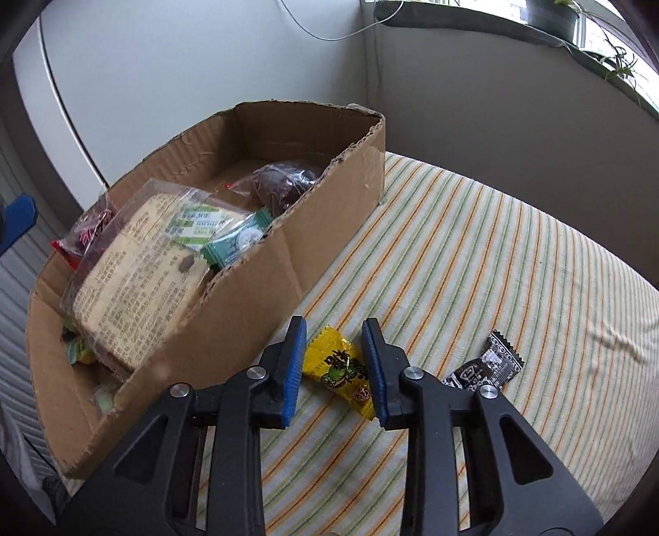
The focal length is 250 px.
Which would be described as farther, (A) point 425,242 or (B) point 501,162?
(B) point 501,162

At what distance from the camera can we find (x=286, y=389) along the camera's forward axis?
0.07 m

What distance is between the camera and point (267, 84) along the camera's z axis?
33.4cm

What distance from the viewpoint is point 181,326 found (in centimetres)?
6.5

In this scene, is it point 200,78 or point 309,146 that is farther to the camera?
point 200,78

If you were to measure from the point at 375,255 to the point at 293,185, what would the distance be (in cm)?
6.5

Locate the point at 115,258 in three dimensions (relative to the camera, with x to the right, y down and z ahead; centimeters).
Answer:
(-11.4, -0.1, 9.9)

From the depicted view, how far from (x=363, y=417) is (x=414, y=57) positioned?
2.146 feet

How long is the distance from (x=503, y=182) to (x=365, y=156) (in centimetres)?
58.8

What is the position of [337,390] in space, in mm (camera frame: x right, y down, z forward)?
(3, 57, 102)

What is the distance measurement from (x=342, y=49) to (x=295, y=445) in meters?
0.64

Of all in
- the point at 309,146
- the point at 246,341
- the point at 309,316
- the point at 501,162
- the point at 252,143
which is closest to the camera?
the point at 246,341

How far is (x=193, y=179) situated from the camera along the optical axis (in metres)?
0.21

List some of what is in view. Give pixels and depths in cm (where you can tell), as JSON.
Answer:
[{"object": "bag", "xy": [284, 186], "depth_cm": 14.7}, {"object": "teal packet", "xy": [237, 241], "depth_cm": 11.9}, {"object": "striped cloth", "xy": [474, 248], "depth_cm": 14.6}, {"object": "yellow candy packet", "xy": [338, 367], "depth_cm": 10.5}, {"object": "large clear-wrapped cracker pack", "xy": [136, 264]}, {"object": "open cardboard box", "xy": [264, 289], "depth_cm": 9.7}]

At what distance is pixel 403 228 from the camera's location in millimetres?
162

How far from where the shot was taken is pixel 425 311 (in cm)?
12.7

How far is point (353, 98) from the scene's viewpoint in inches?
21.18

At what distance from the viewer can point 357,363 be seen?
0.11 m
